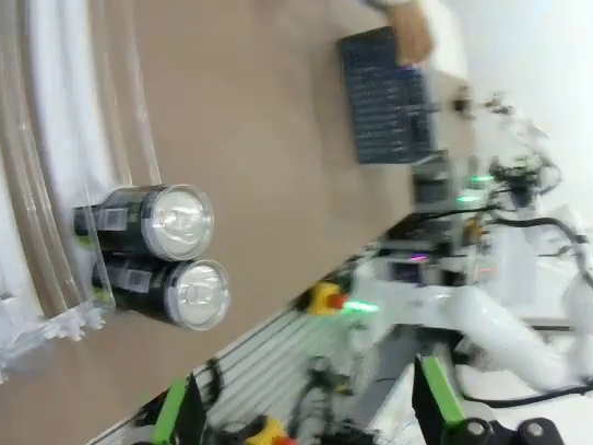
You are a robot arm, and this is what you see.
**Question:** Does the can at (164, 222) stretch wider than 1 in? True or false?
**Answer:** true

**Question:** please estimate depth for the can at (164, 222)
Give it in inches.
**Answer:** 10.3

